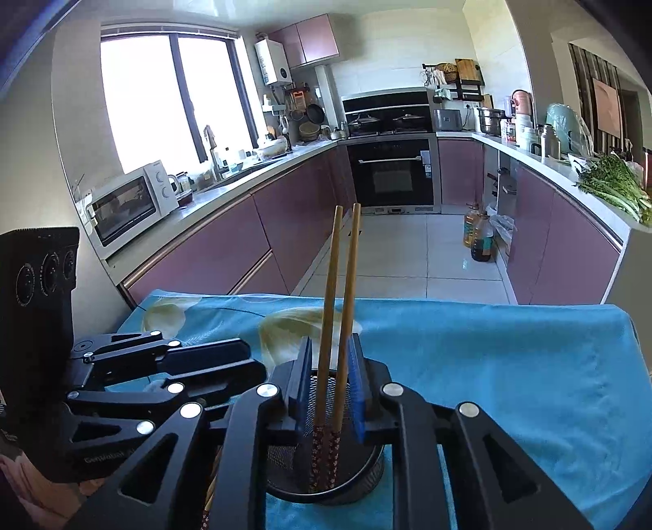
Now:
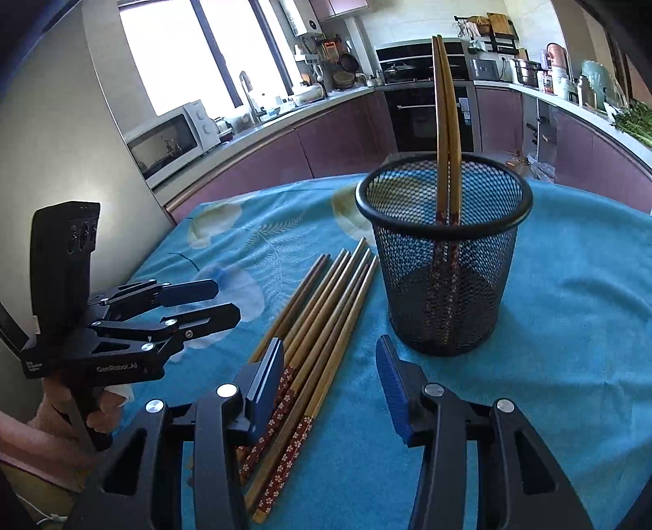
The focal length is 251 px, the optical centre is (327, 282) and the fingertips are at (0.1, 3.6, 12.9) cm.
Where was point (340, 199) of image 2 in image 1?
[267, 330]
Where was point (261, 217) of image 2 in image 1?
[199, 337]
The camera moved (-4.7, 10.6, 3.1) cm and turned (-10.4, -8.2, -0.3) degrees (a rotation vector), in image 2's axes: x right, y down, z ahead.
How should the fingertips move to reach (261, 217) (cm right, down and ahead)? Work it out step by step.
In image 1: (199, 337)
Lens distortion: too large to triangulate
Depth by eye ≈ 33.5 cm
Right of the camera ≈ -9.1 cm
Down from the camera ≈ -9.0 cm
Offset = (right, down, depth) − fingertips = (-9.1, -9.0, 33.5) − (0.1, 3.6, 12.9) = (-9.2, -12.6, 20.6) cm
Between the fingers? no
